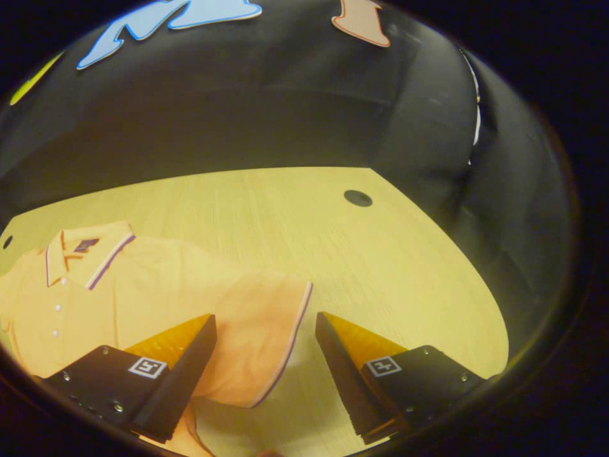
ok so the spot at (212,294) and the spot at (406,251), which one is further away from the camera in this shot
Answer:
the spot at (406,251)
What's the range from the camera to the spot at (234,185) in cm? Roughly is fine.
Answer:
33 centimeters
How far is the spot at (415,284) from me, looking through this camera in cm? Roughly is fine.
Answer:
22 centimeters
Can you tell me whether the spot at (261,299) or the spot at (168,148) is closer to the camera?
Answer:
the spot at (261,299)
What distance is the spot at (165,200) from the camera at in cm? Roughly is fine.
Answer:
27 centimeters
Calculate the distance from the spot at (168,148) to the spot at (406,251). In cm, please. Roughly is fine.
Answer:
44 centimeters
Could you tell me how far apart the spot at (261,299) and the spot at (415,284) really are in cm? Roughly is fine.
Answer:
19 centimeters
